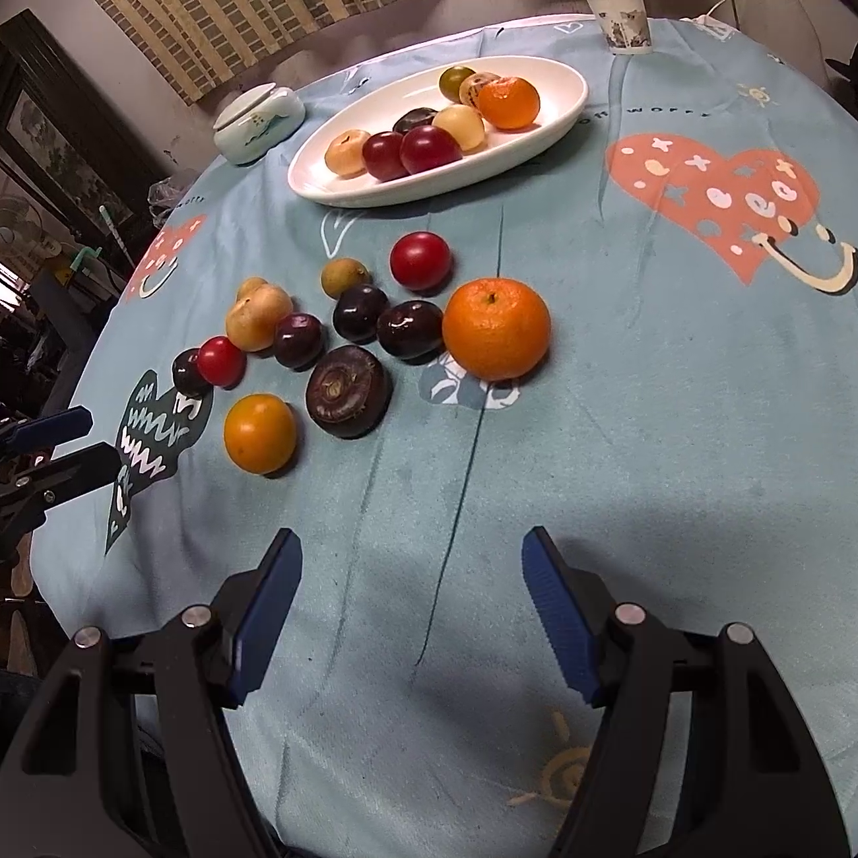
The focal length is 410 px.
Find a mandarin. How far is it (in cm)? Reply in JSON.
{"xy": [496, 327], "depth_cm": 14.4}
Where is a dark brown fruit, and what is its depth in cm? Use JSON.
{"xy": [348, 392], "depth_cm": 17.7}
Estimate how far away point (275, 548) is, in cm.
10.2
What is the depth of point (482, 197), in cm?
21.3
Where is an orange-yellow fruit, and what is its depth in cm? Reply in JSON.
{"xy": [259, 433], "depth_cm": 17.4}
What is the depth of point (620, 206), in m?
0.175
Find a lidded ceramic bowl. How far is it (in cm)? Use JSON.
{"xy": [259, 124], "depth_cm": 38.1}
